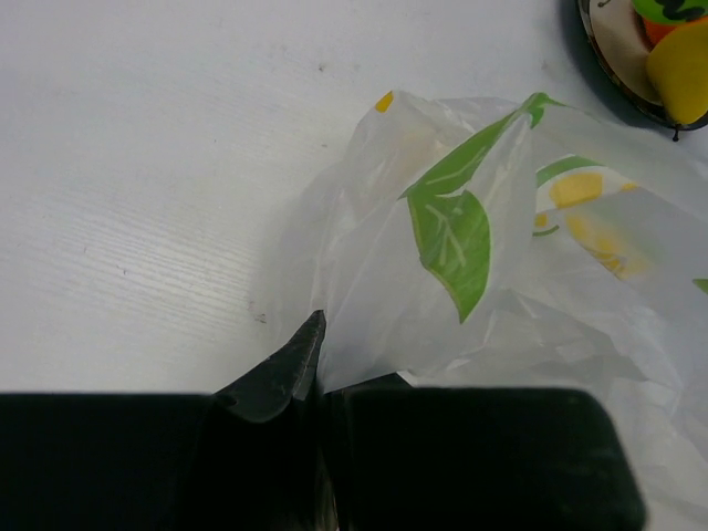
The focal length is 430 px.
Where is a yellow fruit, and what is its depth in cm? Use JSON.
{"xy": [677, 65], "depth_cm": 39.1}
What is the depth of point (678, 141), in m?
0.442
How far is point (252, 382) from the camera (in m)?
0.089
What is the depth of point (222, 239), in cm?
27.0
